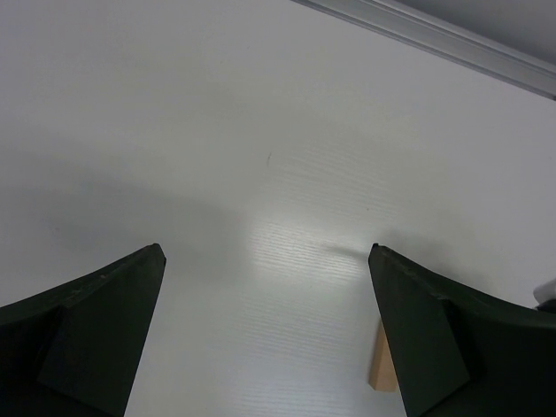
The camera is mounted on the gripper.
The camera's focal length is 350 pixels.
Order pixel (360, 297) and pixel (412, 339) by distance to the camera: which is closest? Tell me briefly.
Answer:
Pixel (412, 339).
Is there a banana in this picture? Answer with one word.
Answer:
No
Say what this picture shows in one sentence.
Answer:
Two black gripper fingers are over a pale, whitish surface, with a tan block partly hidden behind the right finger and a grey metal-looking strip across the top right corner.
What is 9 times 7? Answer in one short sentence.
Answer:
Nine times seven is 63.
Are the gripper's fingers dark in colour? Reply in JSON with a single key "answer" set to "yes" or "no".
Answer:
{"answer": "yes"}
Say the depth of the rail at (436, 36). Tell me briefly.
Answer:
Looks like 41cm.
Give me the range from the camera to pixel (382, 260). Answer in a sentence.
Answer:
It's roughly 13cm from the lens.
